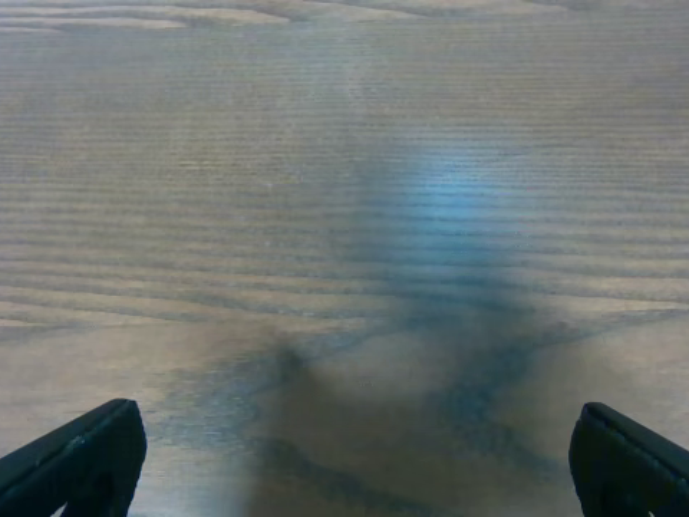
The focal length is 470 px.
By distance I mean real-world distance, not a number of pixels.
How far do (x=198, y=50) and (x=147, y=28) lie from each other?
0.133 feet

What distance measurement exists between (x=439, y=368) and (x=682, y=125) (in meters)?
0.172

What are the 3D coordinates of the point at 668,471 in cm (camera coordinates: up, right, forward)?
(-3.1, 4.7, 6.6)

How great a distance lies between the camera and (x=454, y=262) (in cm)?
19.5

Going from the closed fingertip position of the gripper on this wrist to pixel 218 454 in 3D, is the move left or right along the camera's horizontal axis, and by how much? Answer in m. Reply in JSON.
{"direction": "left", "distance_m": 0.046}

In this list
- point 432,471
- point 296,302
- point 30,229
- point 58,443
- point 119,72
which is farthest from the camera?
point 119,72

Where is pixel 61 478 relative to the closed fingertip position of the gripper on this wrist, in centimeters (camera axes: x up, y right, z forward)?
(0.0, -4.4, -2.4)

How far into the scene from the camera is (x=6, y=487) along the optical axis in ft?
0.200

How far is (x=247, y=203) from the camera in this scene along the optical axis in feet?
0.700

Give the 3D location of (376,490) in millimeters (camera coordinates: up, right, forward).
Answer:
(-80, 11, 159)

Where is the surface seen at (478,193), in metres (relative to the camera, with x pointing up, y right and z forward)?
(0.029, 0.061, 0.209)

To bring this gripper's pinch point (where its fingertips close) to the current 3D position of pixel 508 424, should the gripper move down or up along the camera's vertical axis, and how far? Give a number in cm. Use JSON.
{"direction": "down", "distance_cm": 2.6}

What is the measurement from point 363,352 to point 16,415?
0.134 m

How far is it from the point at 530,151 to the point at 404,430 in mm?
140

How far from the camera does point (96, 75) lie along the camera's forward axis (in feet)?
0.841

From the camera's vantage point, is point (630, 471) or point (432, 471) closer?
point (630, 471)

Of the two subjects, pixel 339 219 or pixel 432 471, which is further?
pixel 339 219

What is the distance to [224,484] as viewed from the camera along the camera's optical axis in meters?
0.163

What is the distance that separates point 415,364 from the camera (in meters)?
0.178

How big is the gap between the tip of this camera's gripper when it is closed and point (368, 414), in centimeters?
7.9

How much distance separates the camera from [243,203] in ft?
0.701

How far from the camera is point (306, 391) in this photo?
0.574 feet

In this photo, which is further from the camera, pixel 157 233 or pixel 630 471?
pixel 157 233

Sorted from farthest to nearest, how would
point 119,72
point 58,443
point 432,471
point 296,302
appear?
point 119,72 > point 296,302 > point 432,471 > point 58,443

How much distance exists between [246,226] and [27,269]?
0.317 feet

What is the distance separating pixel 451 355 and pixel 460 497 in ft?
0.161

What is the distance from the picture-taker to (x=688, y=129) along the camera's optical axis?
0.220 meters
